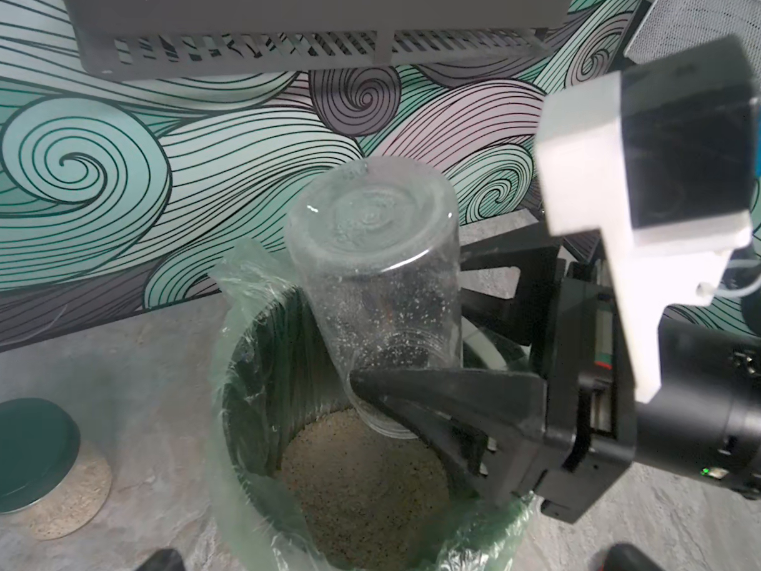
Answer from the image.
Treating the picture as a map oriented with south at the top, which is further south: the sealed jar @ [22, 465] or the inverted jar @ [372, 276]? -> the inverted jar
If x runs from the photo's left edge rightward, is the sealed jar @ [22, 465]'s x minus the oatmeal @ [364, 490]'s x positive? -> no
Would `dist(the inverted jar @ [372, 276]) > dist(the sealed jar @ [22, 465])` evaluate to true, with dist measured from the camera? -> no
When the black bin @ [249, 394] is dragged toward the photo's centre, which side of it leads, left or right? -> right
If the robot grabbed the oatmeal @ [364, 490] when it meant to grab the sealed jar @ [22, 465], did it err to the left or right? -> right
